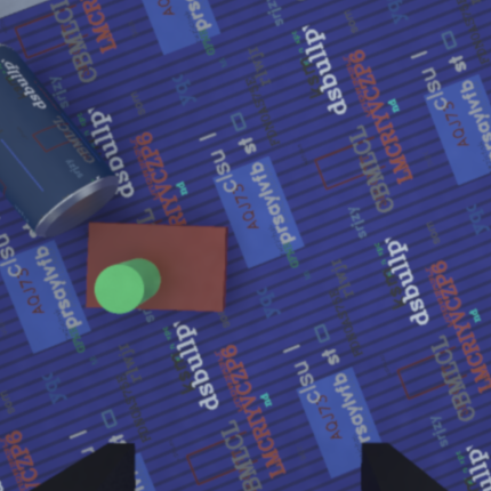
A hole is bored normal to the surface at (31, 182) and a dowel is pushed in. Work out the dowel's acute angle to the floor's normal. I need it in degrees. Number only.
8
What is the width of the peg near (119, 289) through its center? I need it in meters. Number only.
0.031
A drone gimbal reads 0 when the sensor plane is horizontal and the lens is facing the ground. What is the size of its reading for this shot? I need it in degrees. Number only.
5
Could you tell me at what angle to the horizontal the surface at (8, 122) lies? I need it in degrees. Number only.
14
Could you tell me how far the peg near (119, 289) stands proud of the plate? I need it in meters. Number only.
0.047
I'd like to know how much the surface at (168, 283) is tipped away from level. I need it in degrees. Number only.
0
